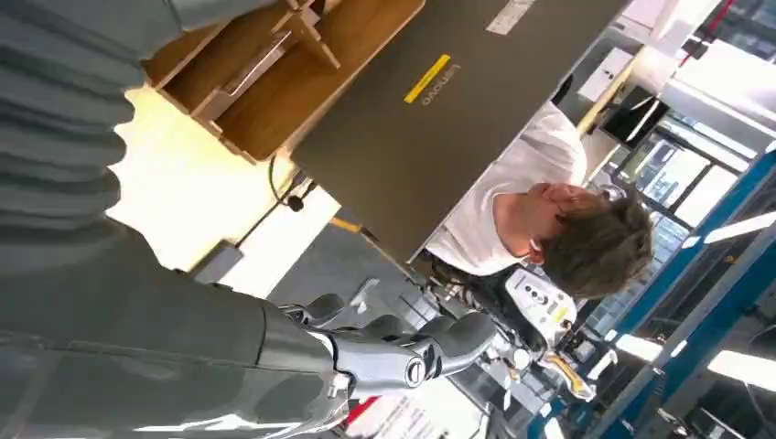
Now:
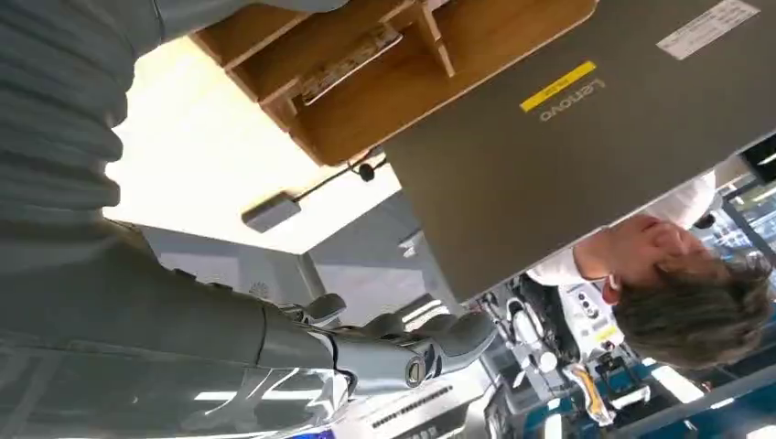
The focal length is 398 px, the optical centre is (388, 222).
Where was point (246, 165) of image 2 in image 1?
[182, 216]
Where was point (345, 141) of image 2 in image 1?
[267, 138]
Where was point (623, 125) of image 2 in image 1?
[482, 89]
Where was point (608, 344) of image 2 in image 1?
[565, 322]
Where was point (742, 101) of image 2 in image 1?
[551, 49]
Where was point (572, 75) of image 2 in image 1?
[435, 67]
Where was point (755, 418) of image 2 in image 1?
[709, 349]
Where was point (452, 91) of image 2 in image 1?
[342, 78]
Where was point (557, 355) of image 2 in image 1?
[527, 350]
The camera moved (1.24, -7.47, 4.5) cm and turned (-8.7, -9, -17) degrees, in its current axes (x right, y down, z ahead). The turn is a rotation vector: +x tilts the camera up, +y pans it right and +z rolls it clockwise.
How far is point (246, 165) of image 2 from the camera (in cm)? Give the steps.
In image 1: (182, 216)
Lens distortion: small
Without the rotation = (182, 216) rotated by (8.7, 9, 17) degrees = (270, 109)
Shift in y = 109 - 165 = -56 px
Pixels from centre = 109 - 222 = -113 px
Depth = (focal length × move down - pixels from centre × move ahead) / shift = (398 × (-7.47) - (-113) × 4.5) / (-56) = (-2973.06 - (-508.5)) / (-56) = -2464.56 / (-56) = 44.0 cm
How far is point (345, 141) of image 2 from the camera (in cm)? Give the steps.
In image 1: (267, 138)
Lens distortion: small
Without the rotation = (267, 138) rotated by (8.7, 9, 17) degrees = (367, 53)
Shift in y = 53 - 141 = -88 px
Pixels from centre = 53 - 222 = -169 px
Depth = (focal length × move down - pixels from centre × move ahead) / shift = (398 × (-7.47) - (-169) × 4.5) / (-88) = (-2973.06 - (-760.5)) / (-88) = -2212.56 / (-88) = 25.1 cm
